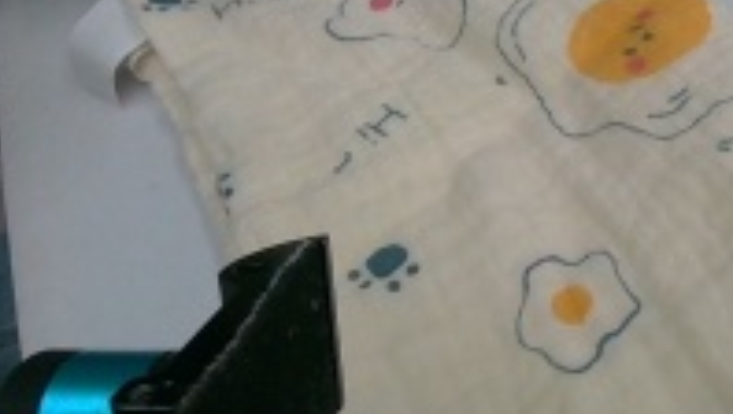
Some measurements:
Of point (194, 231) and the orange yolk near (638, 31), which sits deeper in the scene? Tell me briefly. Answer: Farther: point (194, 231)
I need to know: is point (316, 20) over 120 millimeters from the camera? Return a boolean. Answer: true
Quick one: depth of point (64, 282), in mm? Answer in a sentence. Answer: The camera is 242 millimeters from point (64, 282).
